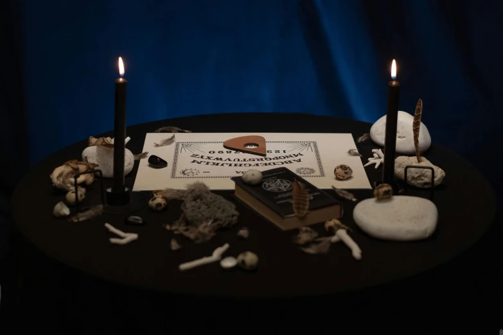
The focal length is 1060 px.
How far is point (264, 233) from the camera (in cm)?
176.6
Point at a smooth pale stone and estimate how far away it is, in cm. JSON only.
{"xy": [397, 217], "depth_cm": 174.5}
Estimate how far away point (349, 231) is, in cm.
176.7
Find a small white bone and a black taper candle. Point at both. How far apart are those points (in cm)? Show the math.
Small white bone: pixel (205, 259), depth ≈ 167.1 cm
Black taper candle: pixel (391, 129), depth ≈ 183.1 cm
Gap in the image plane ≈ 38.0 cm
Depth gap = 183.1 − 167.1 = 16.0 cm
Straight-line distance = √(gap in the image plane² + depth gap²) = √(38.0² + 16.0²) = 41.2 cm
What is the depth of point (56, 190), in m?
1.93
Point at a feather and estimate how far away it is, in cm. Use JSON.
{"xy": [417, 127], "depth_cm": 195.8}
